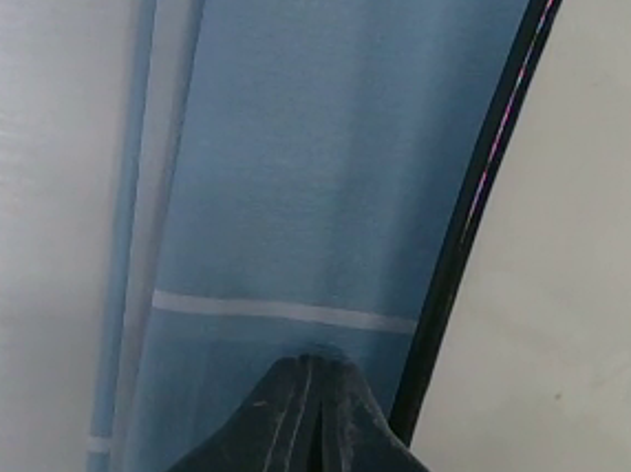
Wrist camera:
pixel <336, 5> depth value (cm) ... 16.6
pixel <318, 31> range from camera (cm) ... 16.7
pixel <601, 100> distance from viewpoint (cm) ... 17.3
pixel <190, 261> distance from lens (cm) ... 16.4
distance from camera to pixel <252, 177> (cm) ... 16.5
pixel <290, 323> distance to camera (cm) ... 16.7
